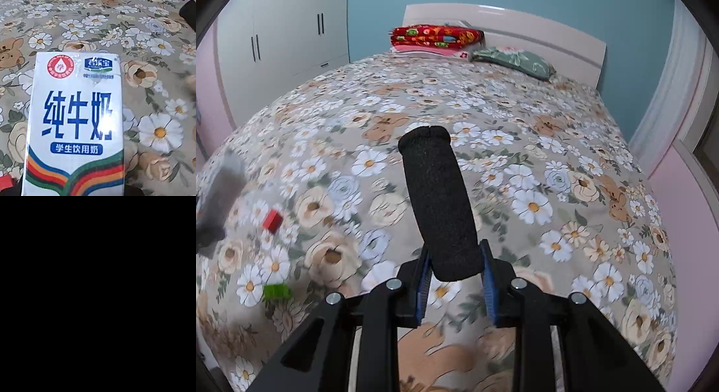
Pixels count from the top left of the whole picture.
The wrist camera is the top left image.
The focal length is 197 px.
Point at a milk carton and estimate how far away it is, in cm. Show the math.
Location: (74, 160)
Opposite edges: (25, 159), (124, 167)
Span in pixels = √((124 − 25)² + (167 − 159)²) = 99 px
Physical span ≈ 4.6 cm
Depth = focal length × physical span / span in pixels = 197 × 4.6 / 99 = 9.2 cm
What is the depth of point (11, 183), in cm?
24.4
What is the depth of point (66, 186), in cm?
8.6
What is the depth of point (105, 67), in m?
0.100
